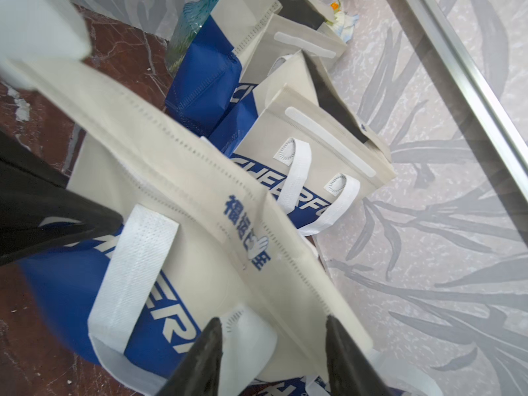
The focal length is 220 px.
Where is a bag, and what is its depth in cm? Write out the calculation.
Pixel: (345, 167)
Edges: (255, 88), (354, 202)
Size in the image = √((354 - 255)² + (202 - 88)²) = 151 px
Physical size ≈ 17.9 cm
Depth = focal length · physical size / size in the image = 220 · 17.9 / 151 = 26.1 cm
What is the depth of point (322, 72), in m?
0.22
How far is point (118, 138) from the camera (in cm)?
7.9
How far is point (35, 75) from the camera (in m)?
0.07
